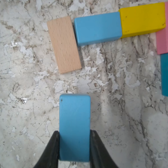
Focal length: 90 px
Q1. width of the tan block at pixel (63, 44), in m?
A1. Something like 0.029 m.

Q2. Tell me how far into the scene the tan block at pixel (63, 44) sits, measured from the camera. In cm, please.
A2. That's 11.4 cm.

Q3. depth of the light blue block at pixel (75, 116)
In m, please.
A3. 0.085 m, roughly.

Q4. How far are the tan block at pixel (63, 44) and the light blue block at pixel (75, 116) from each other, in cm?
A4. Best guess: 7.8 cm.

